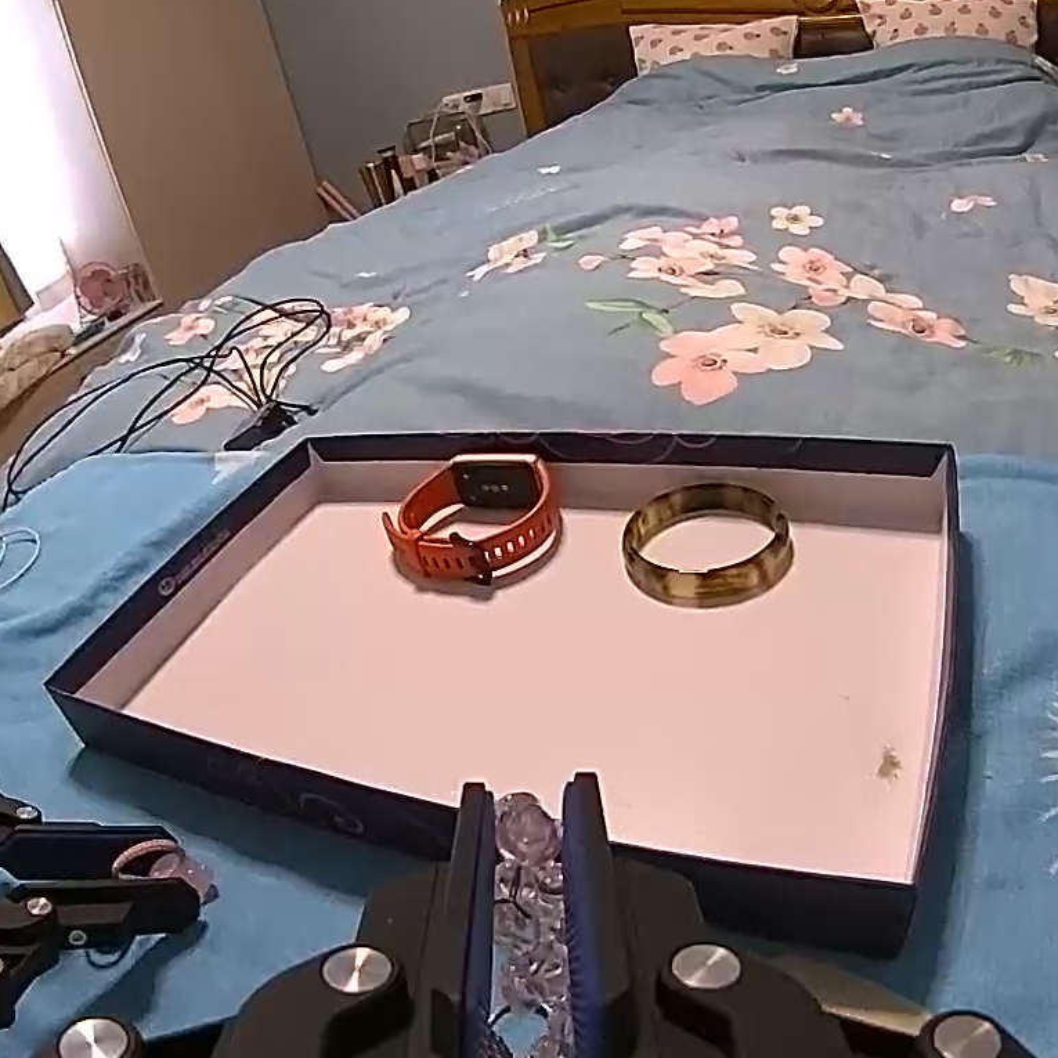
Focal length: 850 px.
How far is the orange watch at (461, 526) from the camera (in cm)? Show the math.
True size ≈ 7.1 cm
Opposite edges: (398, 562), (550, 476)
Apparent size = sqrt((550 - 398)^2 + (562 - 476)^2) = 175 px
Depth = focal length * true size / apparent size = 850 * 7.1 / 175 = 34.5 cm
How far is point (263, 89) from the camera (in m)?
2.47
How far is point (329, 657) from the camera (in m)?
0.31
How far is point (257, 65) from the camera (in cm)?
242.0
